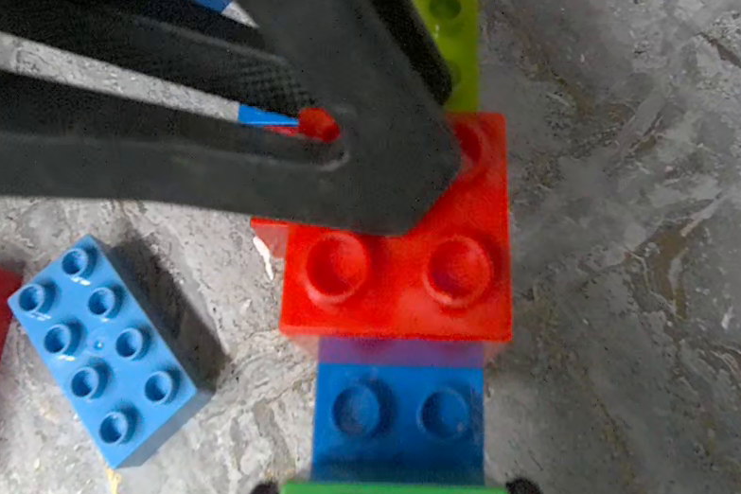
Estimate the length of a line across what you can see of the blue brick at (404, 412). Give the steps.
Physical span ≈ 2.7 cm
Opposite edges: (314, 410), (483, 414)
Apparent span = sqrt((483 - 314)^2 + (414 - 410)^2) = 169 px
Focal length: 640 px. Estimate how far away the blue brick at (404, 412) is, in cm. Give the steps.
Distance = focal length * physical span / apparent span = 640 * 2.7 / 169 = 10.2 cm
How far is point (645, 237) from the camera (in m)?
0.227
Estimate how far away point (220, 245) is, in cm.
23.0
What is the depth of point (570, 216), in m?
0.230
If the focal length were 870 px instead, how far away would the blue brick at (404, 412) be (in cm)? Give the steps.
Distance = focal length * physical span / apparent span = 870 * 2.7 / 169 = 13.9 cm
